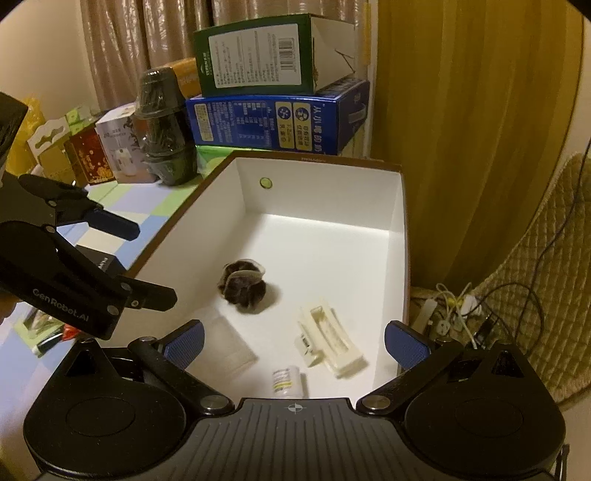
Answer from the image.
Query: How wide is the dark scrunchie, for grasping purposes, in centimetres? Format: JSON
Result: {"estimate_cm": 6}
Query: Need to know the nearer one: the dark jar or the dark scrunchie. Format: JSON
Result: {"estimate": "dark scrunchie"}
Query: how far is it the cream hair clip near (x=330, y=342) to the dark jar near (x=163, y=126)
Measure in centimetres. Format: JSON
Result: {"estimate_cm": 49}
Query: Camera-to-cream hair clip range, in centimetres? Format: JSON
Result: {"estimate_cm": 27}
